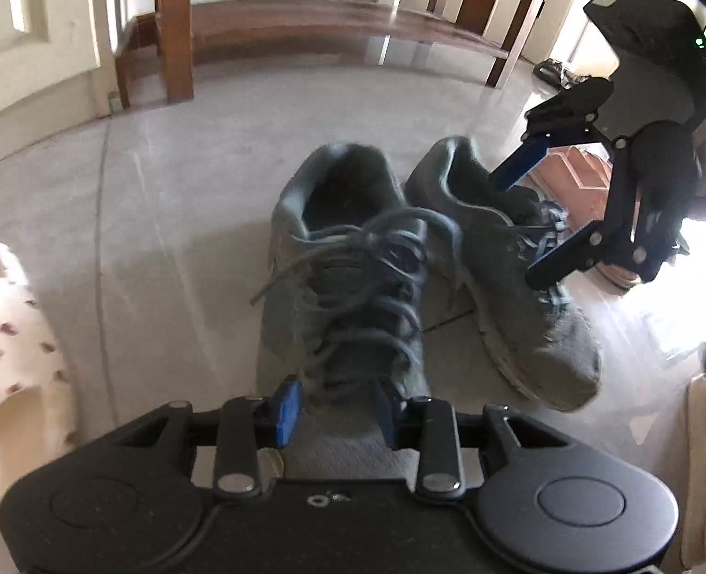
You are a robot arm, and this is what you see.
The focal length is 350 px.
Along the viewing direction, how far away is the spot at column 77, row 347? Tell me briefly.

Depth: 16.3 centimeters.

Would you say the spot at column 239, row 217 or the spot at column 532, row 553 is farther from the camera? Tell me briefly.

I think the spot at column 239, row 217.

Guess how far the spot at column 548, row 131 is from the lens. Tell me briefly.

18.5 centimeters.

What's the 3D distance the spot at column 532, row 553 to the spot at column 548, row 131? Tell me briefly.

It comes to 23.1 centimeters.

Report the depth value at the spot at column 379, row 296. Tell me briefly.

Estimated at 13.7 centimeters.

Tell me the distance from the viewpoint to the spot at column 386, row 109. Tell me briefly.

The camera is 38.8 centimeters from the spot at column 386, row 109.

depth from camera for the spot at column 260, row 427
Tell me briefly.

About 8.6 centimeters from the camera.

